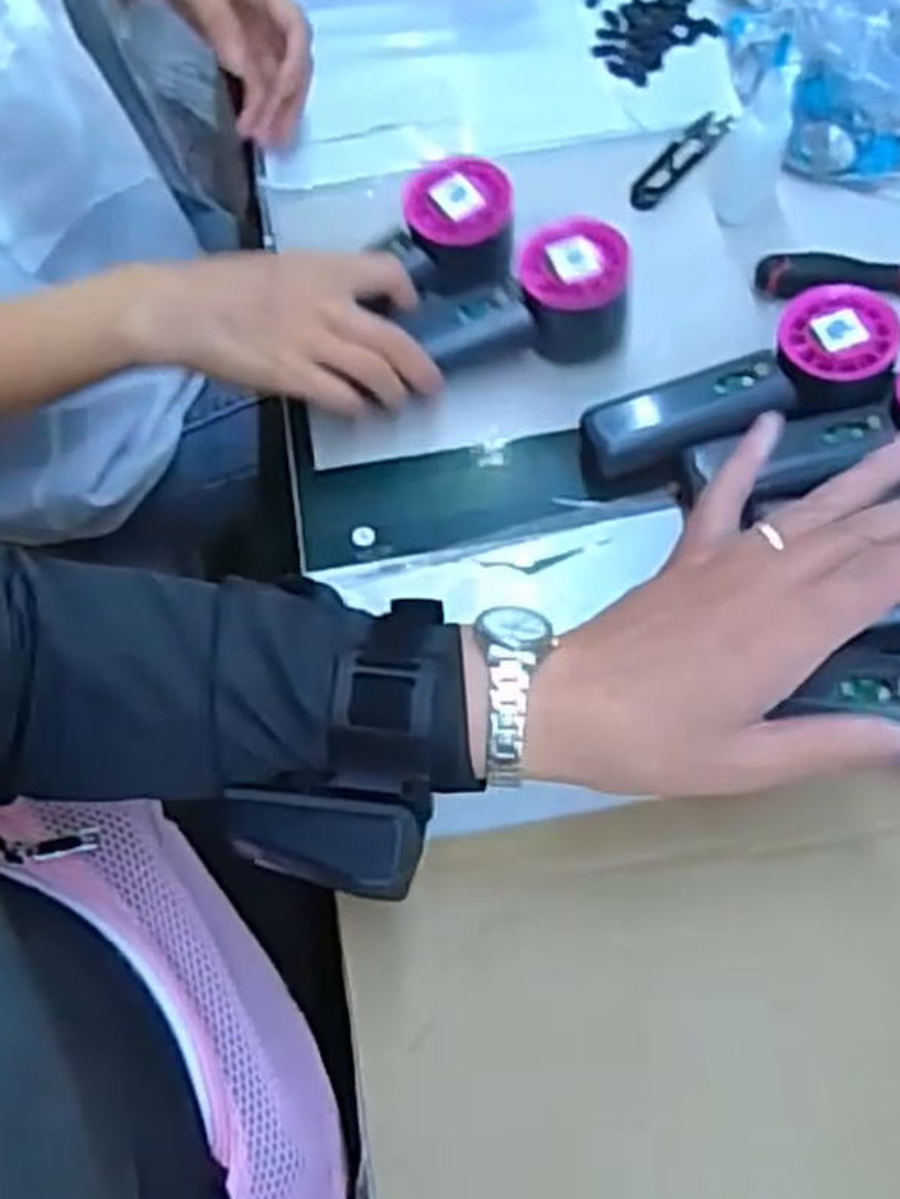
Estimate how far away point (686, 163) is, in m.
0.647
